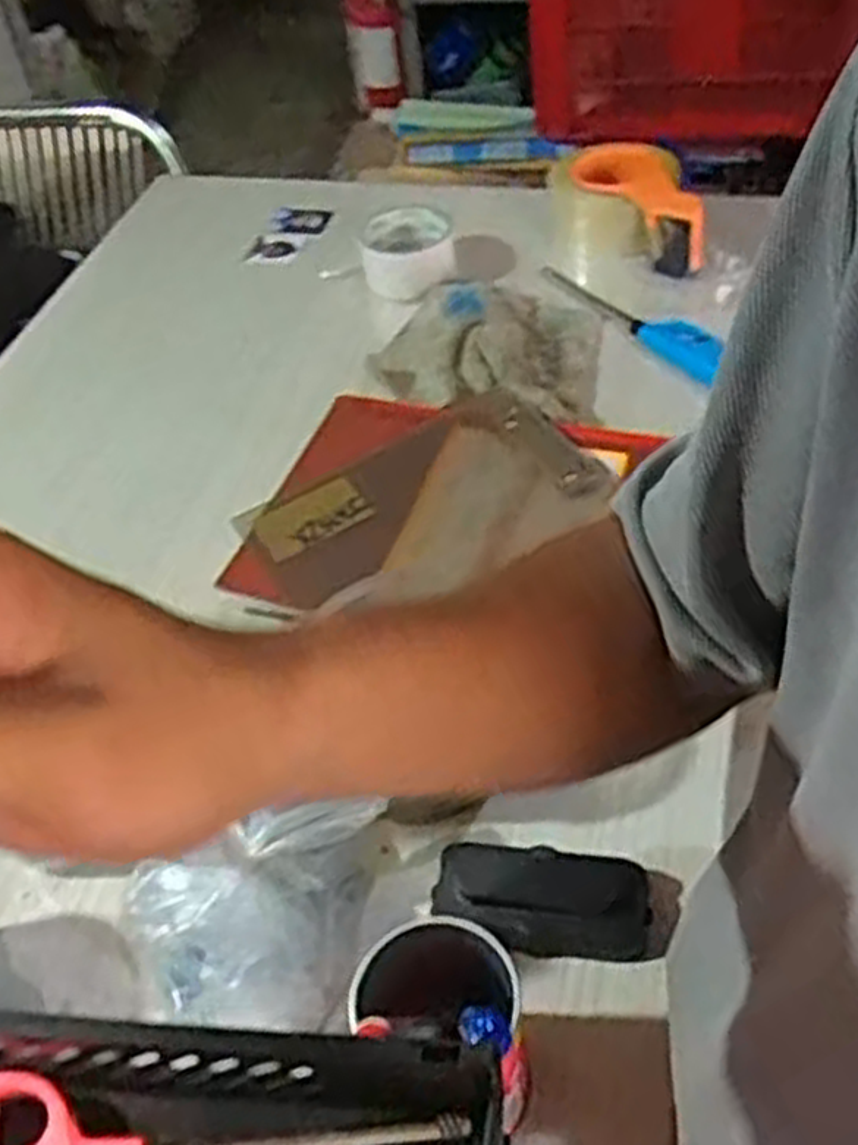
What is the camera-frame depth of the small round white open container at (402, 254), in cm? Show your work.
Edges: (359, 254), (455, 254)
Physical size across the view ≈ 8.7 cm
Size in the image = 455 − 359 = 96 px
Focal length ≈ 1090 px
Depth = focal length × physical size ÷ size in the image = 1090 × 8.7 ÷ 96 = 98.8 cm
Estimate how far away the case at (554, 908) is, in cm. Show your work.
Edges: (433, 887), (652, 918)
Physical size across the view ≈ 11.3 cm
Size in the image = √((652 − 433)² + (918 − 887)²) = 221 px
Depth = focal length × physical size ÷ size in the image = 1090 × 11.3 ÷ 221 = 55.7 cm
